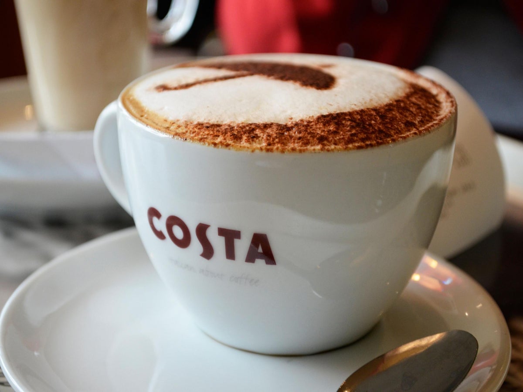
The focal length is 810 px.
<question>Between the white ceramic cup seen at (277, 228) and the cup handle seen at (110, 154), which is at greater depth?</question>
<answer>The cup handle.</answer>
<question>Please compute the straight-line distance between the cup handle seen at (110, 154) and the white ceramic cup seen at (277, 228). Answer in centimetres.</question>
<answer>About 9.3 cm.</answer>
